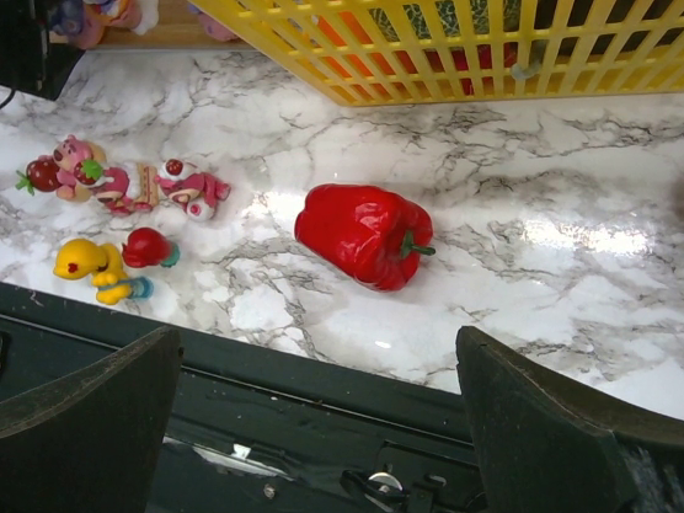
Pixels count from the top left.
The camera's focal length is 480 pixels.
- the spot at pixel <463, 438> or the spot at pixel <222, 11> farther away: spot at pixel <463, 438>
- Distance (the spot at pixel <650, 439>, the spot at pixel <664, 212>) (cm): 32.0
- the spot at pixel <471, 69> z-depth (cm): 29.8
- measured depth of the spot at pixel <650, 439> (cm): 6.0
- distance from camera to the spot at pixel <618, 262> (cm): 32.8
